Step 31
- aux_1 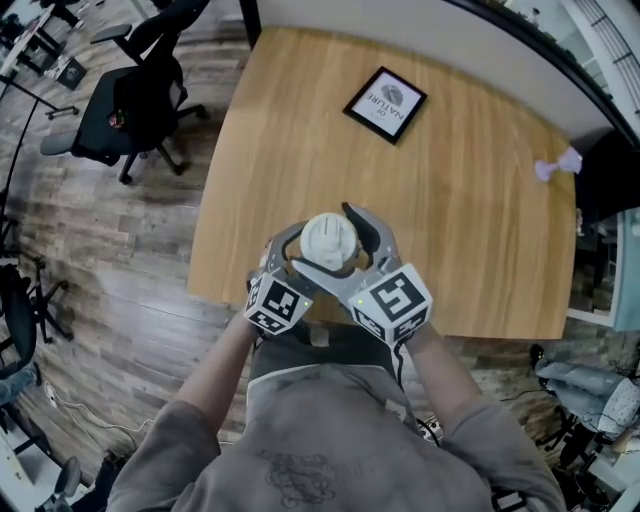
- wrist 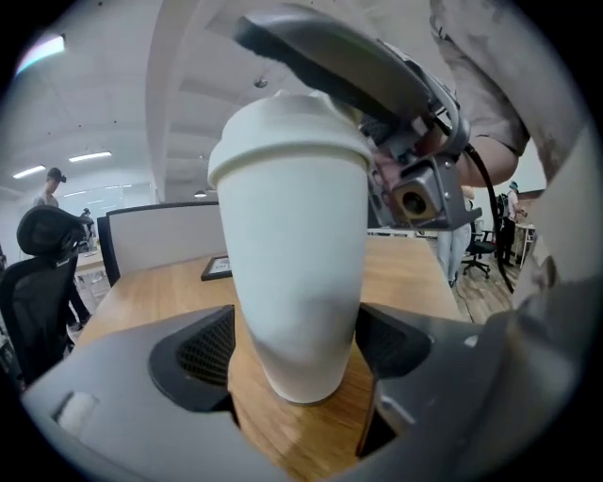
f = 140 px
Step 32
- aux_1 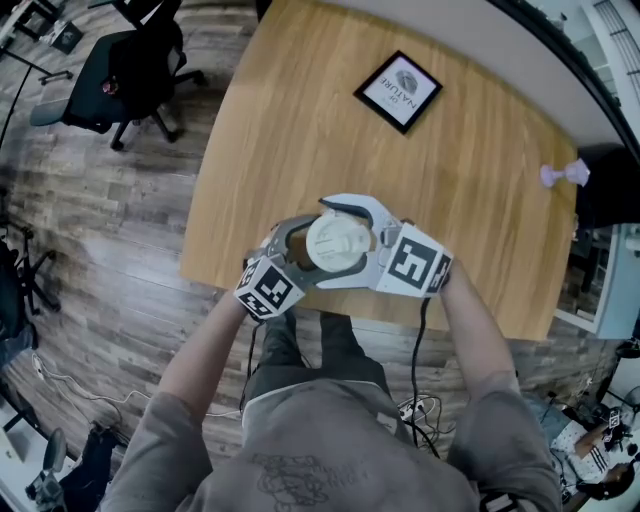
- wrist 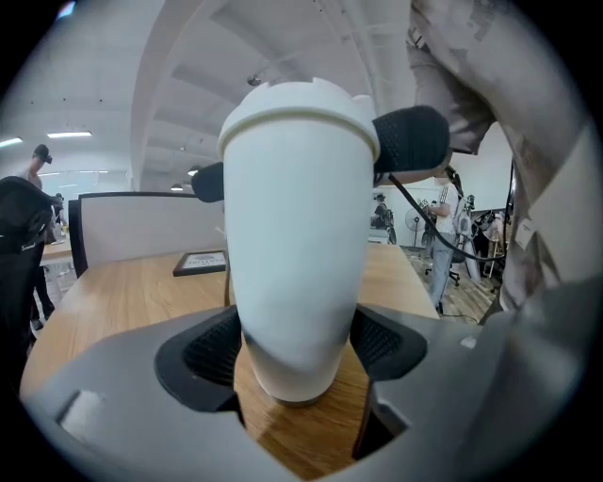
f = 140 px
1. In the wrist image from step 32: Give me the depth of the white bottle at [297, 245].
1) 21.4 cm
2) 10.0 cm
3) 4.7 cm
3) 4.7 cm
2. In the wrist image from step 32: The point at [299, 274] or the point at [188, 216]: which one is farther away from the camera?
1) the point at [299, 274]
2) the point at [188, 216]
2) the point at [188, 216]
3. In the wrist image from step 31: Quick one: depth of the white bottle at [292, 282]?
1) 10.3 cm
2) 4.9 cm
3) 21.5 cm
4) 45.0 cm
2) 4.9 cm
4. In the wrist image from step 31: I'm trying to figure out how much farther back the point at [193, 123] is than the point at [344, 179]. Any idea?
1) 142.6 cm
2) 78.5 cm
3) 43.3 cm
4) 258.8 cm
4) 258.8 cm
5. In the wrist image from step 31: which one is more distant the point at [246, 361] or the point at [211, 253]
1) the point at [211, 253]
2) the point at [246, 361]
1) the point at [211, 253]
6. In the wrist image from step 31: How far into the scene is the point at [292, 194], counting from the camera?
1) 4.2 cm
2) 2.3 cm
1) 4.2 cm
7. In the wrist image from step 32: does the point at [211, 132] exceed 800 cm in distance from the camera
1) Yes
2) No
2) No
